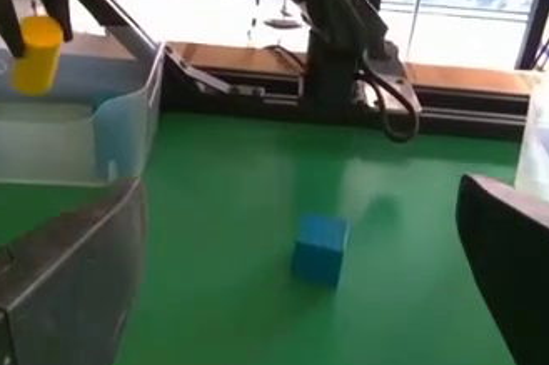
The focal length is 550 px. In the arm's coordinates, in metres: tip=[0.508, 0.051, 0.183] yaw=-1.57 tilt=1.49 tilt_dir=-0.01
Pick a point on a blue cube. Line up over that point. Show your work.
Blue cube: at (321, 249)
Where the gripper would land: below the picture
Gap right in the picture ≈ 0.037 m
Gap up in the picture ≈ 0.168 m
Picture right, in the arm's axes = (cos(yaw), sin(yaw)) = (cos(-1.57), sin(-1.57)) = (0.001, -1.000)
Picture up, in the arm's axes = (-sin(yaw), cos(yaw)) = (1.000, 0.001)
Move = gap right · picture right + gap up · picture up = 0.037 · (0.001, -1.000) + 0.168 · (1.000, 0.001) = (0.168, -0.037) m
Target = tip + move = (0.508, 0.051) + (0.168, -0.037) = (0.676, 0.014) m
Distance to move = √(0.168² + (-0.037)²) = 0.172 m
Already lined up (within 0.02 m)? 0.172 ≥ 0.02, so no
